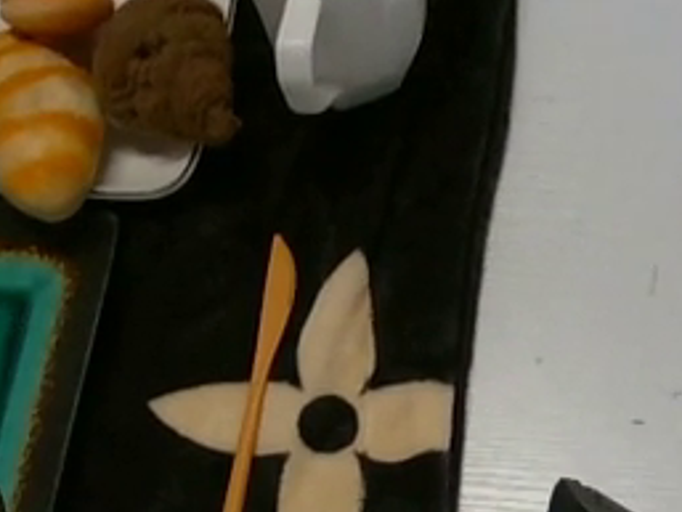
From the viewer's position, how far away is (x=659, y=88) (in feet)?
1.73

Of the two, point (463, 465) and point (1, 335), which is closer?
point (463, 465)

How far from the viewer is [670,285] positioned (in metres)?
0.48

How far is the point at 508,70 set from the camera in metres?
0.54

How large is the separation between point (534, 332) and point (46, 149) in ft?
0.78

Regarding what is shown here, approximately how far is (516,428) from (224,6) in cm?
25.9

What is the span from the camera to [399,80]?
52.5 centimetres

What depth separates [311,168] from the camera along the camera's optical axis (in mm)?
512

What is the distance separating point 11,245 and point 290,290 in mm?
143

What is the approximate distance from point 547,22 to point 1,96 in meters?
0.28

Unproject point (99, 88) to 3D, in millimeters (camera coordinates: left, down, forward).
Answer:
(114, -77, 501)

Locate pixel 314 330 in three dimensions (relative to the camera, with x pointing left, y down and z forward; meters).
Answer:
(0.012, 0.034, 0.472)

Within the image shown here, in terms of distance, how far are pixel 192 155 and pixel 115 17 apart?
0.07 m

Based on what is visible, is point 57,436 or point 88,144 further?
point 88,144

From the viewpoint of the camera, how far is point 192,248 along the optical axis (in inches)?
19.73

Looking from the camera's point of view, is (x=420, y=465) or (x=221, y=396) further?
(x=221, y=396)

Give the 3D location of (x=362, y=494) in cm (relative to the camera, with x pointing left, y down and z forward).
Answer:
(-0.9, 10.3, 44.1)

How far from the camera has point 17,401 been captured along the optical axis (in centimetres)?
47.8

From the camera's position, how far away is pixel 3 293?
0.51 meters

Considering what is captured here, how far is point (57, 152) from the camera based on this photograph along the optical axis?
477 millimetres
